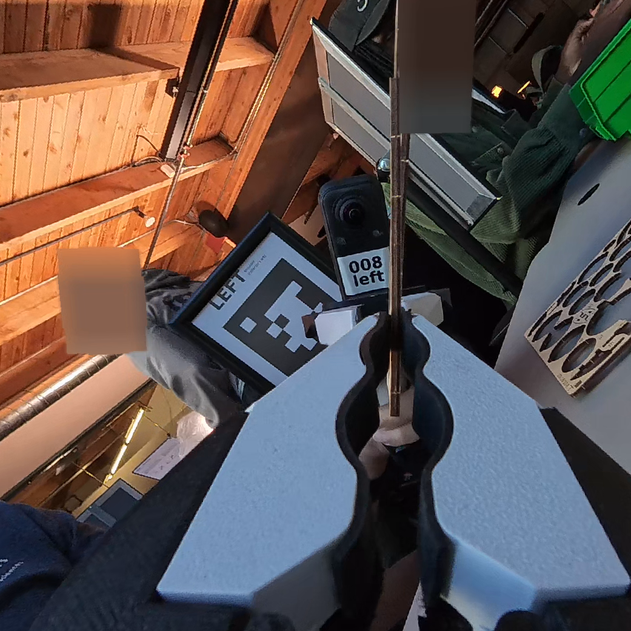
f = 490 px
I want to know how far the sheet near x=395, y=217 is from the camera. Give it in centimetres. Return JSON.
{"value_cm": 14.1}
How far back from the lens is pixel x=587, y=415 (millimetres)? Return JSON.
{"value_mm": 218}
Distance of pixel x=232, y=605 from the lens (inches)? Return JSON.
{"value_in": 2.5}
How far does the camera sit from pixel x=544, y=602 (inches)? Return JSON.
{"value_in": 2.2}
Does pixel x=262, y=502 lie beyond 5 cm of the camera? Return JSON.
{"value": true}
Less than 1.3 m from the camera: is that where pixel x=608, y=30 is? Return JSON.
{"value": true}
